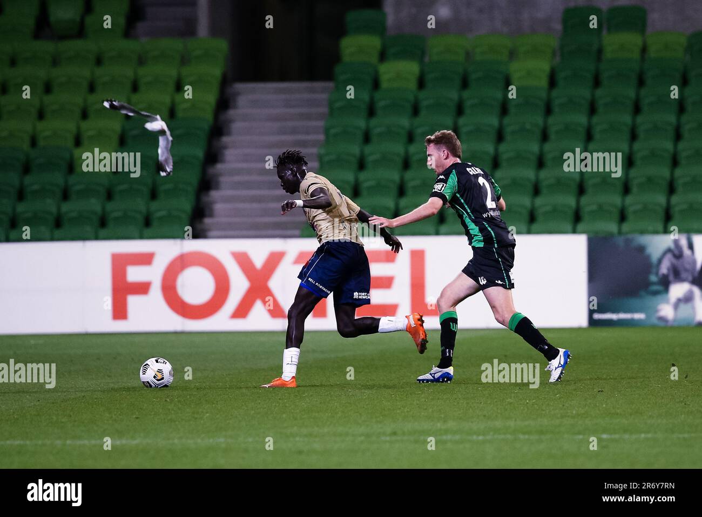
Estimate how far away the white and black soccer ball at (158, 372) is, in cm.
819.5
